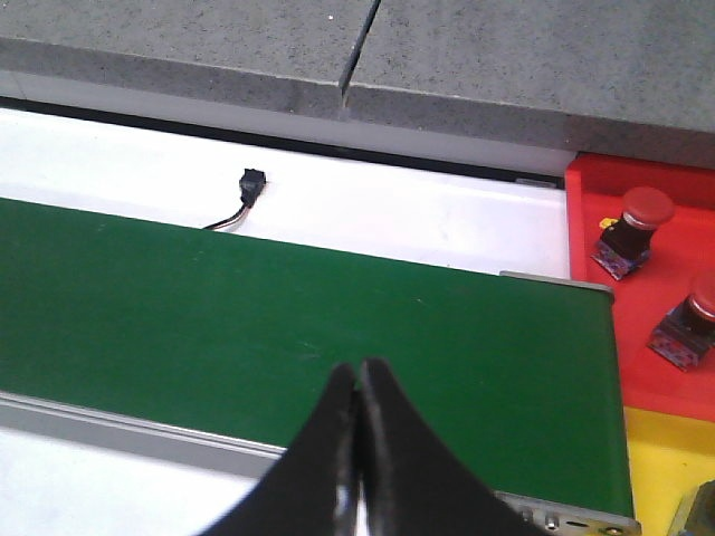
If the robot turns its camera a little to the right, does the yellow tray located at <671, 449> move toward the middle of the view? yes
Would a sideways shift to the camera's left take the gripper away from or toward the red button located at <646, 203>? away from
